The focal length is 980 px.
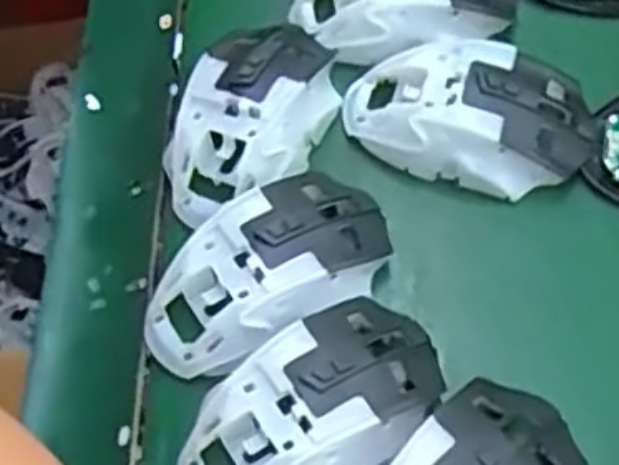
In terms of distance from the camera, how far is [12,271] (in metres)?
0.928

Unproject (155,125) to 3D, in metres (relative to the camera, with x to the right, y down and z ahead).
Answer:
(-0.077, -0.053, 0.482)

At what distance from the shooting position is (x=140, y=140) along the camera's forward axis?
1.575ft

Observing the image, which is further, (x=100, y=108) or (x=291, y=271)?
(x=100, y=108)

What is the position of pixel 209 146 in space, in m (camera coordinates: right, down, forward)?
(-0.047, -0.040, 0.459)

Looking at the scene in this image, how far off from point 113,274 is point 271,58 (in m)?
0.127

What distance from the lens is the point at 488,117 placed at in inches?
17.66

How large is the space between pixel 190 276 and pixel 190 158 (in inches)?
2.50

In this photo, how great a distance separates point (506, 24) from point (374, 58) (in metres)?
0.072

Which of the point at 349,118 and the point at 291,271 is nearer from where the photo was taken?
the point at 291,271

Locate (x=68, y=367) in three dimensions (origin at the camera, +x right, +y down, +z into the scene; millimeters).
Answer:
(-108, 61, 438)

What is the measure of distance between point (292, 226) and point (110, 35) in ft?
0.563

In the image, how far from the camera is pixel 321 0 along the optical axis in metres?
0.512

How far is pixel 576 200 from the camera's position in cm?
46.3

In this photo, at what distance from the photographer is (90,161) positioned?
0.479 m

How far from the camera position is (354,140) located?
47.9cm

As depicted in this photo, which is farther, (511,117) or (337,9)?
(337,9)

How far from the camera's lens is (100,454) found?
0.456m

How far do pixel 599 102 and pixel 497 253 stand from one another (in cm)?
9.5

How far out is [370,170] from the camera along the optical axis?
18.90 inches

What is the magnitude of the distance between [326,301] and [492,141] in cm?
11.0
